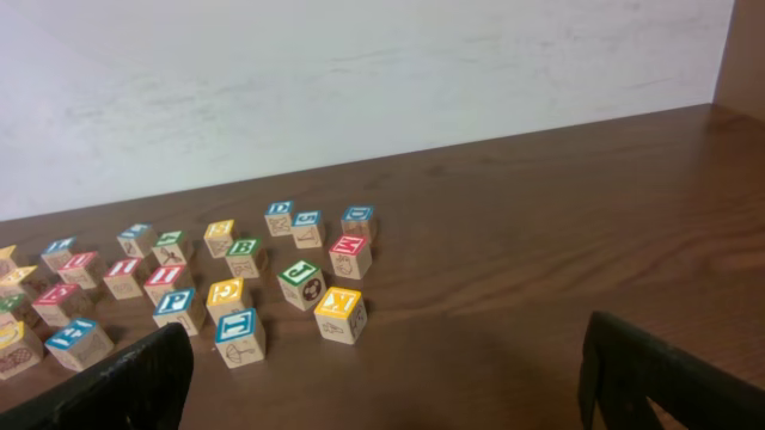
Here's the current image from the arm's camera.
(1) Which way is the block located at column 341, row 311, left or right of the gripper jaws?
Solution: left
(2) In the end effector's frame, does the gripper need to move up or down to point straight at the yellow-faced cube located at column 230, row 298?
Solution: down
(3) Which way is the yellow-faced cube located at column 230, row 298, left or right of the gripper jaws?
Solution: left
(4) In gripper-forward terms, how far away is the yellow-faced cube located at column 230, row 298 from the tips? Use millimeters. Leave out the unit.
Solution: 200
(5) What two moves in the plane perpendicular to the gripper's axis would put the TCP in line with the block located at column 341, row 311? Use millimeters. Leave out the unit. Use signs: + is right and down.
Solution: -30, 123
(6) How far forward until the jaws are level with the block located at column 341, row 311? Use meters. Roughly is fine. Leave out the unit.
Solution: 0.17
